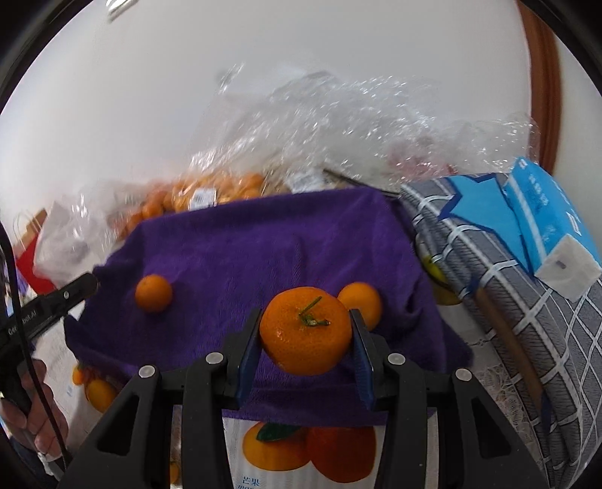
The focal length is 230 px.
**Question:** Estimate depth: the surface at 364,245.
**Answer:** Depth: 21.1 cm.

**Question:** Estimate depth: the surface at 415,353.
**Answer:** Depth: 11.8 cm.

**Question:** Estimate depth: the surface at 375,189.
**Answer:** Depth: 23.5 cm.

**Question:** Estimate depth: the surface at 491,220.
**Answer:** Depth: 16.9 cm.

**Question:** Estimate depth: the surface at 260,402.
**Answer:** Depth: 10.4 cm.

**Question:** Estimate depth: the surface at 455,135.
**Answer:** Depth: 27.9 cm.

